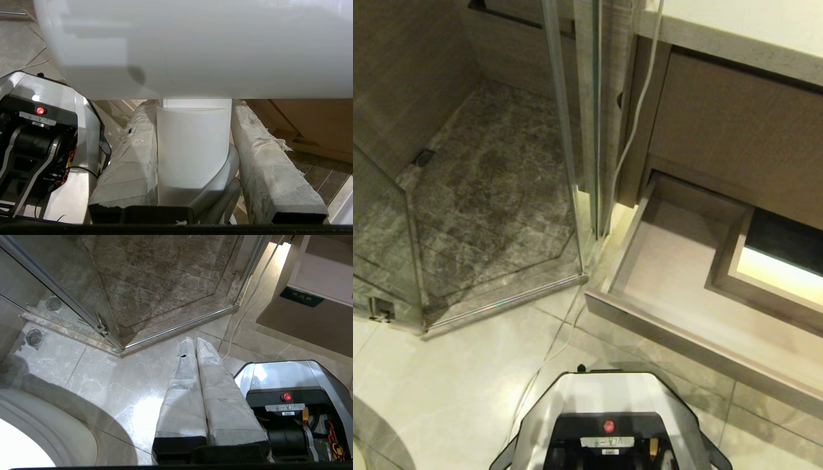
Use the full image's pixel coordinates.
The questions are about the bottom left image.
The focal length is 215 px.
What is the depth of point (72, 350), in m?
0.984
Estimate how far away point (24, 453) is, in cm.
50.0
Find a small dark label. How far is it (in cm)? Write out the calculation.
Pixel: (301, 297)
Opposite edges: (282, 291), (319, 303)
Span in pixels = sqrt((319 - 282)**2 + (303 - 291)**2) = 39 px
Real span ~ 9.5 cm
Distance = focal length * real span / span in pixels = 215 * 9.5 / 39 = 52.4 cm
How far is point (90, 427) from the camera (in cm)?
87.3
